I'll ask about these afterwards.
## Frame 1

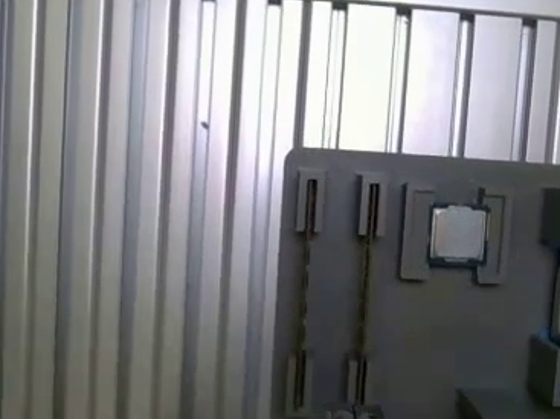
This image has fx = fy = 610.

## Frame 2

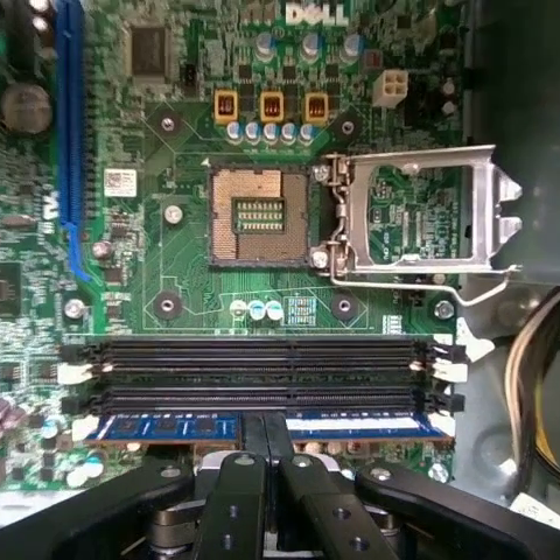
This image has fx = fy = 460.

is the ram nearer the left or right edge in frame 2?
Left.
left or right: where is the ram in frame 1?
Right.
